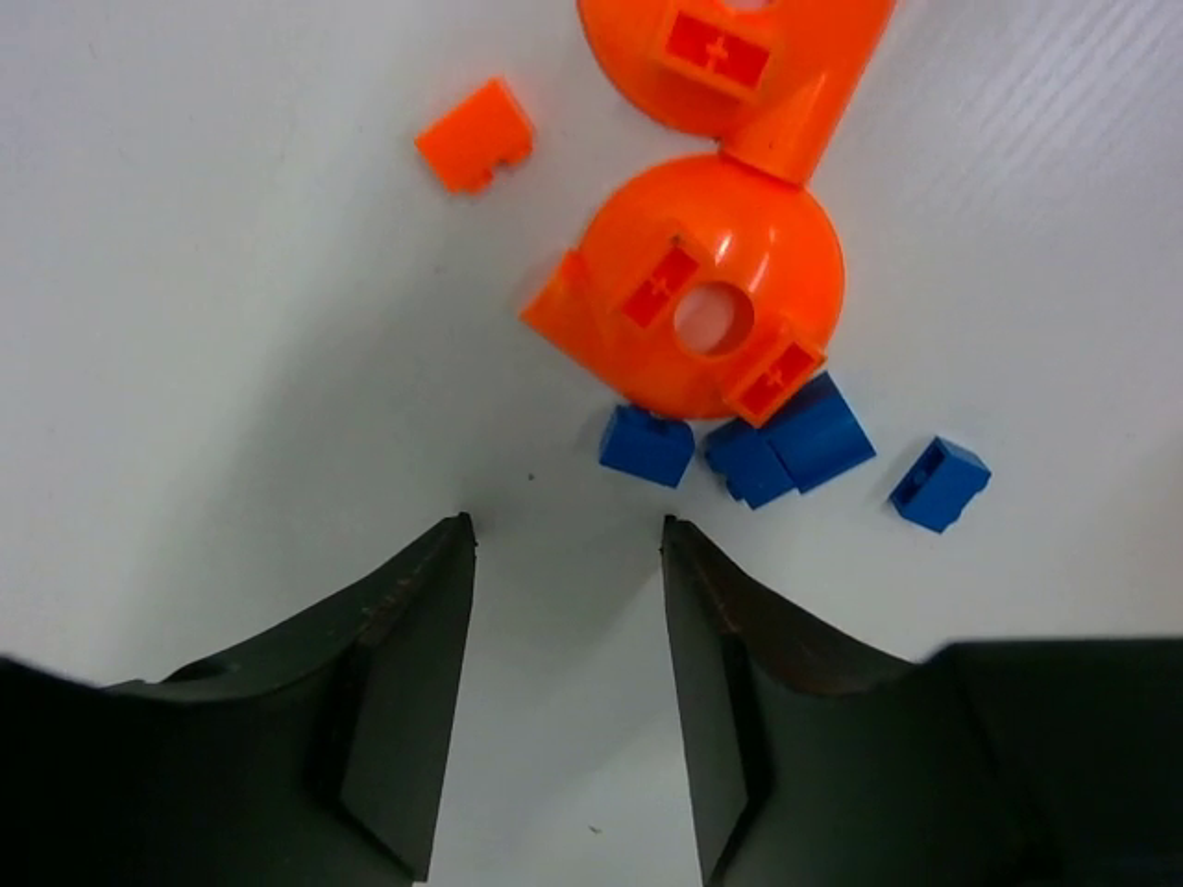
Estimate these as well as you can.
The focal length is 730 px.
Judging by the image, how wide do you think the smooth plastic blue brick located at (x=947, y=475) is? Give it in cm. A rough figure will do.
Around 1 cm

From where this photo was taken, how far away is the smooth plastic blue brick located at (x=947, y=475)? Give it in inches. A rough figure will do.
Around 5 in

